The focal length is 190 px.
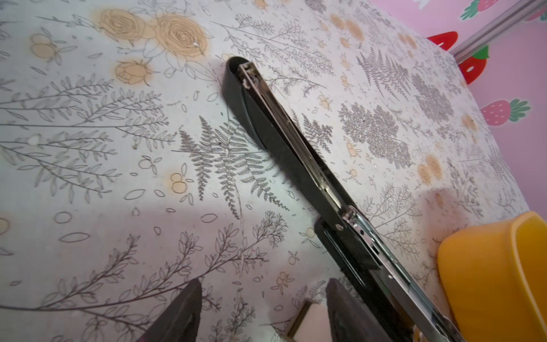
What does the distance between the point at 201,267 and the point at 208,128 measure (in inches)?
3.63

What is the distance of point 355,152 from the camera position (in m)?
0.22

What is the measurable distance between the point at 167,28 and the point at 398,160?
0.29 m

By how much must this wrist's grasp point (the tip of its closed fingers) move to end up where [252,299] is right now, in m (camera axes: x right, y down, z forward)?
(-0.008, 0.023, 0.031)

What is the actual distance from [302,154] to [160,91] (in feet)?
0.37

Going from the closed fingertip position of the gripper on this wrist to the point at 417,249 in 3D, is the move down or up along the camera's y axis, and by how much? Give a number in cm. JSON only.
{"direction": "down", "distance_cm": 2.3}

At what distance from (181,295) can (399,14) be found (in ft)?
2.18

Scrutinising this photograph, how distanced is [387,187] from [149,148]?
24.4 centimetres

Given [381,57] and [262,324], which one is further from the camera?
[381,57]

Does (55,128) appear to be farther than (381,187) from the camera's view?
No

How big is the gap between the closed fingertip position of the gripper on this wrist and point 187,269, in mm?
51

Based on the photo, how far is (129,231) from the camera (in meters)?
0.11

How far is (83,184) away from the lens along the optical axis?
0.10 m

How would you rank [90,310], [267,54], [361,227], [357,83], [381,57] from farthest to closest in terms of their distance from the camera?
[381,57], [357,83], [267,54], [361,227], [90,310]

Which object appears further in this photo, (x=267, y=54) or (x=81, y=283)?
(x=267, y=54)

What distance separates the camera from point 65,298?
9.0 centimetres

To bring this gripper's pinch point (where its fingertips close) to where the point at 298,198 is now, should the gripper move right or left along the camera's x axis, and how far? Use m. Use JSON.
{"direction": "right", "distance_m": 0.029}

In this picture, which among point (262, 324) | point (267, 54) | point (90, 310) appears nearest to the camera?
point (90, 310)

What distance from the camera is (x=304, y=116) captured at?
20.0cm

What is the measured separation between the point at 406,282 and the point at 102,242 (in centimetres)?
20.3

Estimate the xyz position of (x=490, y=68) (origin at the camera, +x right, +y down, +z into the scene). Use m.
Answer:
(0.640, -0.293, 0.544)

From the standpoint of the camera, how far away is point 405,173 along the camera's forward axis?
0.25 m

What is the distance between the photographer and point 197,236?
0.12m

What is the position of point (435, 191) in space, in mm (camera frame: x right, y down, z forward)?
(243, 16, 273)

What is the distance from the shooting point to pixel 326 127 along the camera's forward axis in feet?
0.69

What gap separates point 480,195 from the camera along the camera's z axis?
33.9 cm

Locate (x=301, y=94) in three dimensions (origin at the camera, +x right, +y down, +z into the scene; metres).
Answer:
(0.039, -0.086, 0.208)
